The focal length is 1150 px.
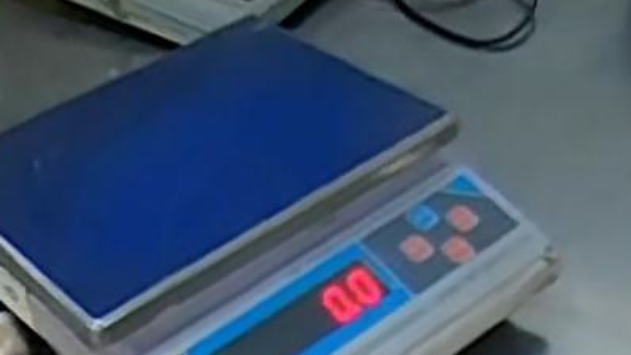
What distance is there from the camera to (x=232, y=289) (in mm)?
651

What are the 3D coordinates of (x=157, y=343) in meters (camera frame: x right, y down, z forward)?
(-0.088, 0.092, 0.628)

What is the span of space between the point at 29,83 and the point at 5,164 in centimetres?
26.4

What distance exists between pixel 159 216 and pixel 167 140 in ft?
0.239

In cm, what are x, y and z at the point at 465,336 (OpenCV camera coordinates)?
(9.1, 9.7, 69.7)

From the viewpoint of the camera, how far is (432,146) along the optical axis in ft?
2.459

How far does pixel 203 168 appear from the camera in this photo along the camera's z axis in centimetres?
86.7

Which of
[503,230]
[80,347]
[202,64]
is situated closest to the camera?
[80,347]

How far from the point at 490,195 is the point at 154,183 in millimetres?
267

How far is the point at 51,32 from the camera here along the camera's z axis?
45.00 inches

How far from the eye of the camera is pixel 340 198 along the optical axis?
71.4cm

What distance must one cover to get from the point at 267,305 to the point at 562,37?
25.75 inches

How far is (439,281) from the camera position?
2.308 feet

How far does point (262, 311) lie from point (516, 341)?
176mm

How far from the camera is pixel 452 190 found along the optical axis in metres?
0.754

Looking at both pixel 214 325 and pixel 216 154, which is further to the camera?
pixel 216 154

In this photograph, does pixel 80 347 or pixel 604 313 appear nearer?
pixel 80 347

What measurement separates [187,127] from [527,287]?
278mm

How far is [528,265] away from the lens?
0.724 meters

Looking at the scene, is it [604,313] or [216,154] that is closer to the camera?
[604,313]

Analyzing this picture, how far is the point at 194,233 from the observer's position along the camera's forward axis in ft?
2.944

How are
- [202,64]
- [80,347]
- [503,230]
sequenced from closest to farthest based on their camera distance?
[80,347] → [503,230] → [202,64]

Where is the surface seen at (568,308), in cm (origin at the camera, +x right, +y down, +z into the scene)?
(16.5, 8.6, 75.5)
